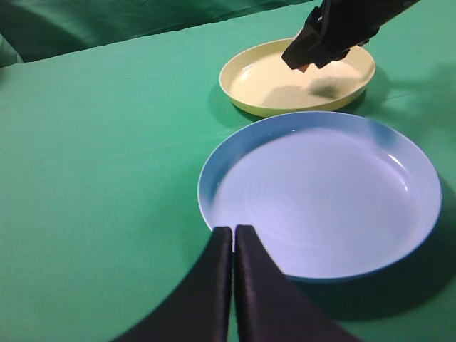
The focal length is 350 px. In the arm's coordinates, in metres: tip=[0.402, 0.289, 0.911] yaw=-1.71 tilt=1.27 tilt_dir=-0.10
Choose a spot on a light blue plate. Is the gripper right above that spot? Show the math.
Light blue plate: pixel (214, 171)
Spot straight below the gripper: below the picture
Gap right in the picture ≈ -0.031 m
Gap up in the picture ≈ 0.180 m
Picture right, in the arm's axes = (cos(yaw), sin(yaw)) = (cos(-1.71), sin(-1.71)) = (-0.139, -0.990)
Picture up, in the arm's axes = (-sin(yaw), cos(yaw)) = (0.990, -0.139)
Move = gap right × picture right + gap up × picture up = -0.031 × (-0.139, -0.990) + 0.180 × (0.990, -0.139) = (0.183, 0.006) m
New position = tip + move = (0.402, 0.289) + (0.183, 0.006) = (0.585, 0.295) m
Distance to move = √(0.183² + 0.006²) = 0.183 m
Lined up (within 0.02 m)? 0.183 ≥ 0.02, so no
